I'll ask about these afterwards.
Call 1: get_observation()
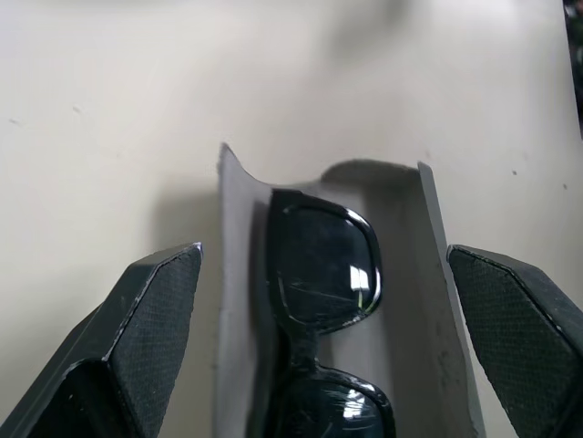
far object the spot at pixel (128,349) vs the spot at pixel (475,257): the spot at pixel (475,257)
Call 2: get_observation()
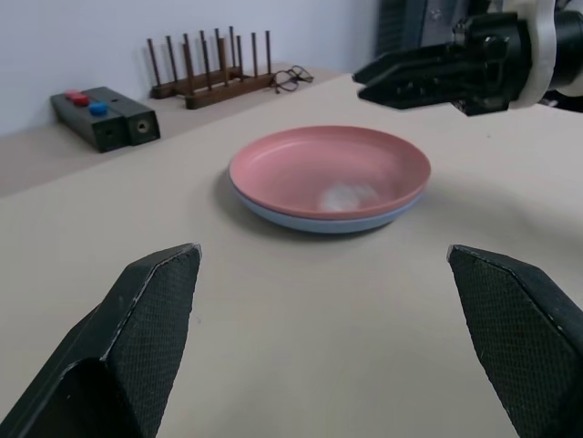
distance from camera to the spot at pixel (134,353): 6.4 centimetres
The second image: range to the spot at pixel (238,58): 72.8 centimetres
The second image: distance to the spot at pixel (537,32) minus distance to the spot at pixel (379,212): -6.6 centimetres
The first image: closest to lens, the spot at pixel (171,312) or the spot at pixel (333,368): the spot at pixel (171,312)
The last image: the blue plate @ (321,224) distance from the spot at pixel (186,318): 18.6 centimetres
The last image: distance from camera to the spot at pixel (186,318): 9.1 centimetres
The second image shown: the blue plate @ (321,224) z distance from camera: 26.9 centimetres
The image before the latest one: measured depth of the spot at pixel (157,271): 7.4 centimetres
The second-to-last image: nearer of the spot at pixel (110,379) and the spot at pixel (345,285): the spot at pixel (110,379)
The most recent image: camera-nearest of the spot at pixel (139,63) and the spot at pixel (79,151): the spot at pixel (79,151)
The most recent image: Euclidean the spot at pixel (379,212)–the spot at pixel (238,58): 58.5 centimetres
